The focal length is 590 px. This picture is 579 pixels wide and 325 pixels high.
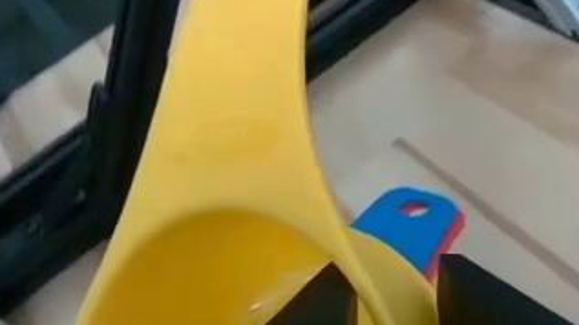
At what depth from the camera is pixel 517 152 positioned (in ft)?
0.849

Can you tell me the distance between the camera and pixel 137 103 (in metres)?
0.276

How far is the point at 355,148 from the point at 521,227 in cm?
9.3

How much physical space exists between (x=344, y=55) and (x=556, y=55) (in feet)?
0.383

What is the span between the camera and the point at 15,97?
448 millimetres

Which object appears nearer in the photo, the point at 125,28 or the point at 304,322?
the point at 304,322

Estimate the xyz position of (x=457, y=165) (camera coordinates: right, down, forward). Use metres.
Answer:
(0.078, 0.001, 0.267)

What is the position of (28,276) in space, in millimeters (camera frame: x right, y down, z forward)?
(-131, 58, 309)

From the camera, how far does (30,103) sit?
0.436m

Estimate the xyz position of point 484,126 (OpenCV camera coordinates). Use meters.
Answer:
(0.093, -0.017, 0.274)

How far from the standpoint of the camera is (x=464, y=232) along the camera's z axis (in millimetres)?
244

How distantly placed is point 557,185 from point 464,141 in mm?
49

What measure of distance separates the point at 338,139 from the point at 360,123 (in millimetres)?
15

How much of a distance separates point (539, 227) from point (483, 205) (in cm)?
2.6

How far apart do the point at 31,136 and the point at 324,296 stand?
0.369m

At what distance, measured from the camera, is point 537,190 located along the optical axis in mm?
243

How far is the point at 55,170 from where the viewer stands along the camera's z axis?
1.130 ft

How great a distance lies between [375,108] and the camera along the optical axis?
309mm

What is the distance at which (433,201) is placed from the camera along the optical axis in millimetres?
196
